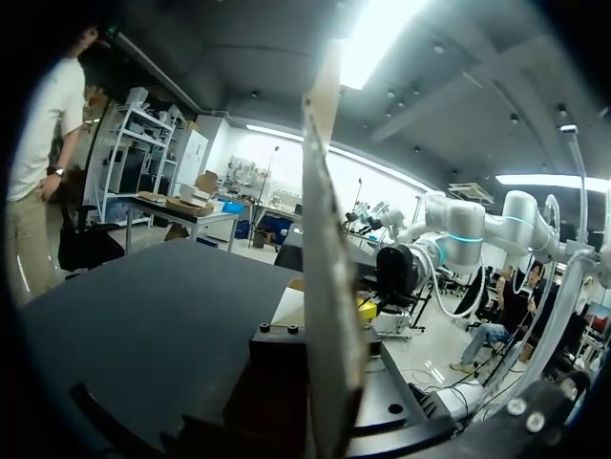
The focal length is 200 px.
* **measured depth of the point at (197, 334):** 10.5 inches
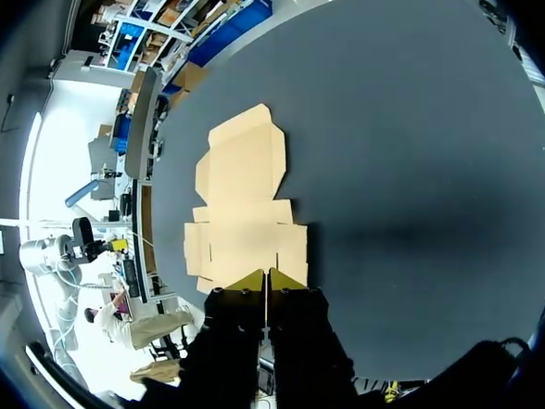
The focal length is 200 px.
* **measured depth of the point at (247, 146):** 14.0 inches
